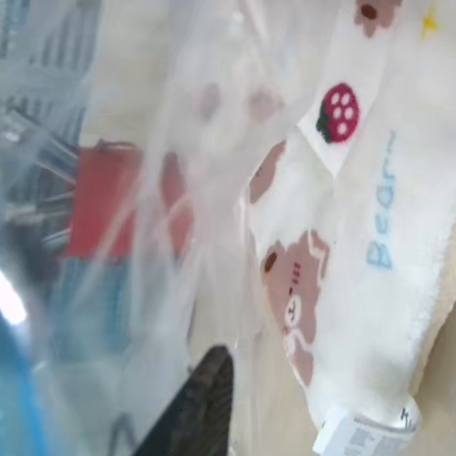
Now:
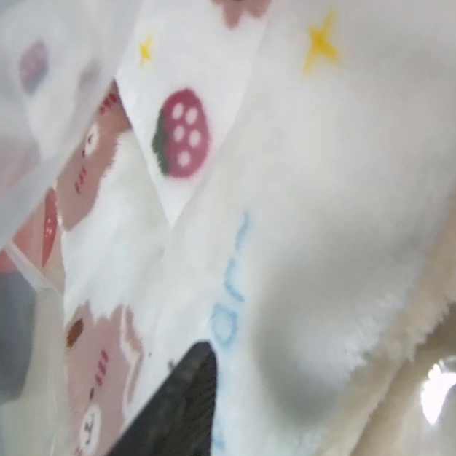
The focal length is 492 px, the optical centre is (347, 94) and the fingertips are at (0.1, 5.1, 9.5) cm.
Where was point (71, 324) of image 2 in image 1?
[265, 259]
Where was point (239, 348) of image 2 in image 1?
[397, 202]
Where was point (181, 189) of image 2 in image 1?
[341, 148]
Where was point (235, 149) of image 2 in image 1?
[380, 104]
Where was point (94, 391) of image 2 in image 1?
[292, 288]
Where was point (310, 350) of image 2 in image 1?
[438, 184]
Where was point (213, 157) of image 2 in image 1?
[363, 120]
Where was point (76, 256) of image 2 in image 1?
[262, 218]
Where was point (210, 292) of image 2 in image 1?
[373, 186]
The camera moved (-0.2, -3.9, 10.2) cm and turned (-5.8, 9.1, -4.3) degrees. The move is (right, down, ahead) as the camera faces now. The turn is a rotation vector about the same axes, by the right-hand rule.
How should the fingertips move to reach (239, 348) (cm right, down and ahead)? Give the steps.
In image 1: (397, 202)
Lens distortion: small
Corrected for the turn = (397, 202) rotated by (5.8, -9.1, 4.3) degrees = (312, 151)
Shift in y = 151 - 348 = -197 px
Pixels from centre = 151 - 94 = 57 px
Depth = (focal length · move down - pixels from centre · move ahead) / shift = (492 · (-3.9) - 57 · 10.2) / (-197) = (-1918.8 - 581.4) / (-197) = -2500.2 / (-197) = 12.7 cm
Right of the camera ≈ -2.8 cm
Down from the camera ≈ 6.1 cm
From the fingertips = (right, down, depth) - fingertips = (-2.8, 6.1, 12.7) - (0.1, 5.1, 9.5) = (-2.9, 1.0, 3.2) cm
Would the fingertips close on that exact spot? no
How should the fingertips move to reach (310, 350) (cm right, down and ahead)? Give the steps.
In image 1: (438, 184)
Lens distortion: small
Corrected for the turn = (438, 184) rotated by (5.8, -9.1, 4.3) degrees = (353, 136)
Shift in y = 136 - 350 = -214 px
Pixels from centre = 136 - 94 = 42 px
Depth = (focal length · move down - pixels from centre · move ahead) / shift = (492 · (-3.9) - 42 · 10.2) / (-214) = (-1918.8 - 428.4) / (-214) = -2347.2 / (-214) = 11.0 cm
Right of the camera ≈ -0.8 cm
Down from the camera ≈ 5.3 cm
From the fingertips = (right, down, depth) - fingertips = (-0.8, 5.3, 11.0) - (0.1, 5.1, 9.5) = (-0.9, 0.2, 1.5) cm
Would the fingertips close on that exact spot? maybe
